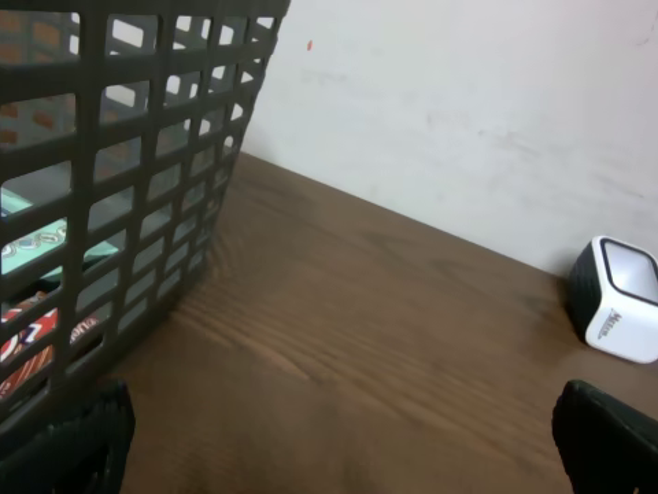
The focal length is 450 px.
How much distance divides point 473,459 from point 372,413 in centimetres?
7.7

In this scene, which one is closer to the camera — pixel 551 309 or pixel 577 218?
pixel 551 309

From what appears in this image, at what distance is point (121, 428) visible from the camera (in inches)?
3.63

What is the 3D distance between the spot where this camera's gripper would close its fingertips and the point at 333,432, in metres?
0.217

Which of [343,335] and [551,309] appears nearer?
[343,335]

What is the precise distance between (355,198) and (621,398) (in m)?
0.379

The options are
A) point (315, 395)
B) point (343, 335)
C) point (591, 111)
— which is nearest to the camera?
point (315, 395)

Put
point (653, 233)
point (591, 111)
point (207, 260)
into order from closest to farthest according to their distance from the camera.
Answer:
point (207, 260), point (591, 111), point (653, 233)

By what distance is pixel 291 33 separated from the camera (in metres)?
0.563

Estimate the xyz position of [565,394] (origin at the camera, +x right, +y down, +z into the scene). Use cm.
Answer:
(5.0, 3.1, 9.2)

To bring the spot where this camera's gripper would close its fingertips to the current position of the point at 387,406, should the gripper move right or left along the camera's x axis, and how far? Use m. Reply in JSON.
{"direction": "right", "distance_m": 0.041}

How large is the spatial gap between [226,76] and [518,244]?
489 millimetres

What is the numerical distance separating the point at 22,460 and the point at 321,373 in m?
0.279

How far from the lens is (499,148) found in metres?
0.548

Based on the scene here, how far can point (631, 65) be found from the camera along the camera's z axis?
0.476 m

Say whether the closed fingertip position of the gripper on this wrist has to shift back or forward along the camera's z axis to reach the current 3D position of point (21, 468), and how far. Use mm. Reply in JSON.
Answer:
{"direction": "back", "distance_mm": 30}

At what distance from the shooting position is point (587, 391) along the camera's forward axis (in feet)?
0.275

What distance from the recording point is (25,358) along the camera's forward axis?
17.9 centimetres

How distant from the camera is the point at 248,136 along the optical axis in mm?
635

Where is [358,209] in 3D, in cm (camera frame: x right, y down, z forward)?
(3.9, -5.0, 58.8)

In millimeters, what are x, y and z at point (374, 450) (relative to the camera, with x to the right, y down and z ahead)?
(30, 134, 291)

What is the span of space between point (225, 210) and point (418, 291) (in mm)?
226

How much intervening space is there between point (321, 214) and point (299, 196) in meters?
0.044

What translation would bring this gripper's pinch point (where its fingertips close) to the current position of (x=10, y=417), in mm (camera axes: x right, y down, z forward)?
(-140, 40, 100)

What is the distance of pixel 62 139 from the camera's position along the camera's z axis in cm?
13.9

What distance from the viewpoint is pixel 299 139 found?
615 mm

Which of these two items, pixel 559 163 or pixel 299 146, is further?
pixel 299 146
